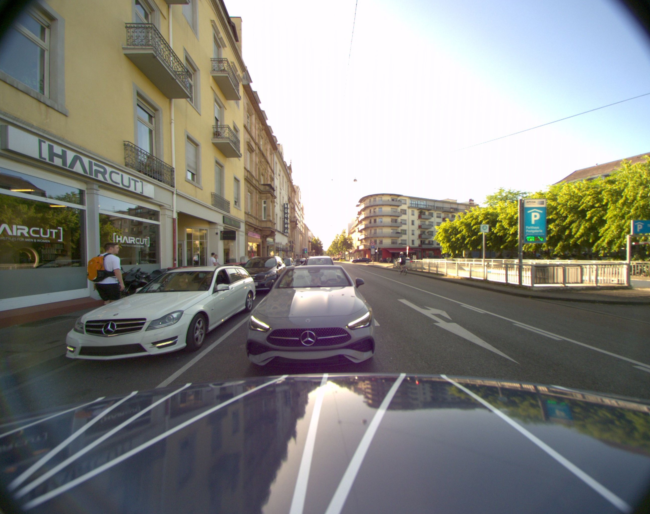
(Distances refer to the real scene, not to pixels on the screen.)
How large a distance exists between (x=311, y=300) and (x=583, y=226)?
23885mm

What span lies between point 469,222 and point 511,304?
25644mm

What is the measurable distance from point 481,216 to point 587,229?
10921 mm

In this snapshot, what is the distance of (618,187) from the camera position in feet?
50.4

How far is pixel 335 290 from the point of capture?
4.83 meters

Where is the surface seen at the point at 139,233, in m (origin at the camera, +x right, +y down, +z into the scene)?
(-9.04, -1.12, 11.20)

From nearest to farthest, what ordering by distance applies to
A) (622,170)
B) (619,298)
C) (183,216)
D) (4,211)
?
(619,298) < (4,211) < (183,216) < (622,170)

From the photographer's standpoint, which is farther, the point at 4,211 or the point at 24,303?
the point at 4,211

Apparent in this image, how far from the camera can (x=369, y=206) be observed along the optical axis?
6329cm

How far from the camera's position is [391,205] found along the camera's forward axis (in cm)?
6153

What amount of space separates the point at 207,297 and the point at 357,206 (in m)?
73.8

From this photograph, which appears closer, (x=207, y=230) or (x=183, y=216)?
(x=183, y=216)

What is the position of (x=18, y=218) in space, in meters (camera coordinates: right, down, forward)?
(-11.94, -1.49, 8.96)

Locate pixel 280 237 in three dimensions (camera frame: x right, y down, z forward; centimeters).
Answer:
(-671, -284, 3442)

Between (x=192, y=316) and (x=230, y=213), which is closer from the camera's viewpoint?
(x=192, y=316)

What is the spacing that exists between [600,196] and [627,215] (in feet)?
9.63

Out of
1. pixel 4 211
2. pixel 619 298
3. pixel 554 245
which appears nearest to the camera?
pixel 619 298

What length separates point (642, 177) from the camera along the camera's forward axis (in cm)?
1294

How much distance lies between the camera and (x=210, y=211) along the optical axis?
44.2 feet

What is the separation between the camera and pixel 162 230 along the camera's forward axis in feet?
31.6

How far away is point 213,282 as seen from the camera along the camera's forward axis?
5021 mm

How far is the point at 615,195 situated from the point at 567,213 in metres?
2.83

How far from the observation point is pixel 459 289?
11502mm
